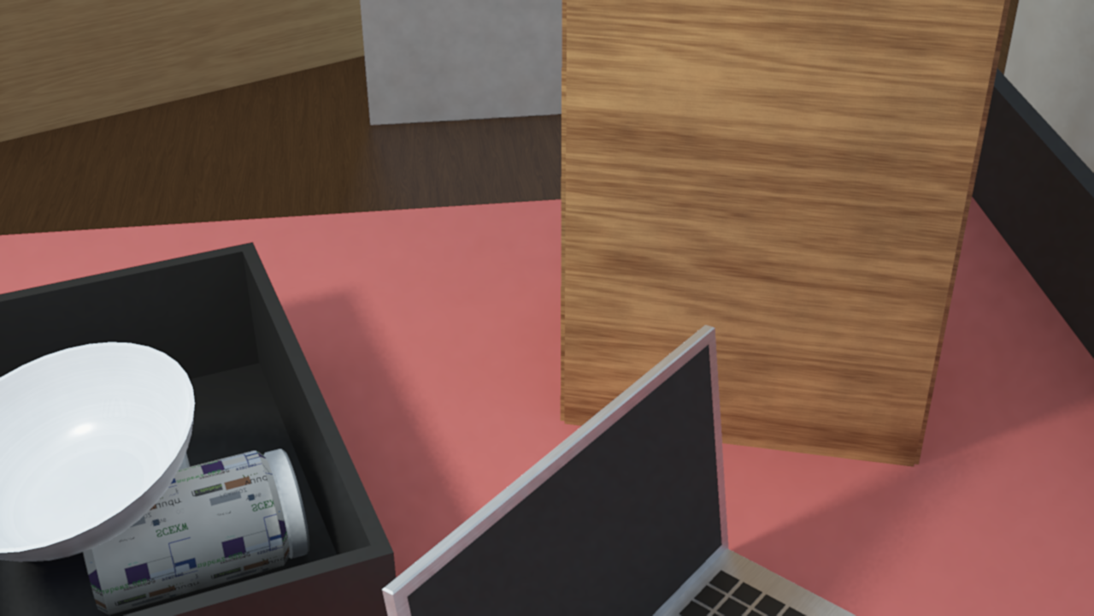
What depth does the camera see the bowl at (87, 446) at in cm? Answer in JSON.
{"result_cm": 98.8}

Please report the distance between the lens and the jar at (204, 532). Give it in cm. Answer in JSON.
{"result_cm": 95.5}

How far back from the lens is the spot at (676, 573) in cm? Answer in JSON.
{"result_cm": 97.1}

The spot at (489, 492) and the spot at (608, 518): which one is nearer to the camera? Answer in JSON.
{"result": "spot at (608, 518)"}

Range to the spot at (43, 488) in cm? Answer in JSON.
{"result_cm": 96.4}

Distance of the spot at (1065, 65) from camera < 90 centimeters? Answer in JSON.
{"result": false}

